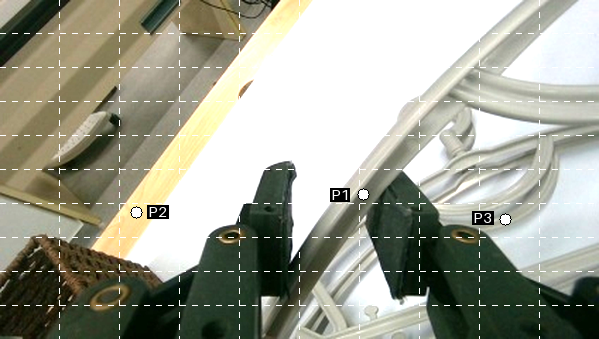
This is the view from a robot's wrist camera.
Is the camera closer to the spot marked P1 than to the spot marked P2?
Yes
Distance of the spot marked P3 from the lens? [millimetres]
About 232 mm
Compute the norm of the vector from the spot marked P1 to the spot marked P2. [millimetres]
About 425 mm
